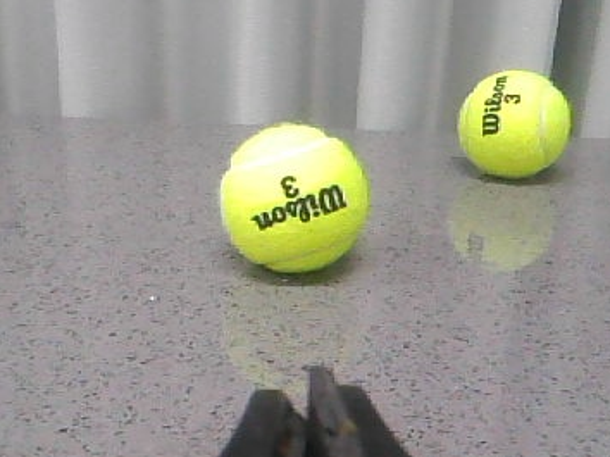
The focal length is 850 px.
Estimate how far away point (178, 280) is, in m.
0.363
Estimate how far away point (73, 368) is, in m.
0.294
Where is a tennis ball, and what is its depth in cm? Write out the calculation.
Position in the image: (293, 197)
Edges: (267, 267), (322, 129)
Apparent size = √((322 - 267)² + (267 - 129)²) = 149 px
Real size ≈ 6.3 cm
Depth = focal length · real size / apparent size = 850 · 6.3 / 149 = 35.9 cm
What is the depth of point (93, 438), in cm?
25.7
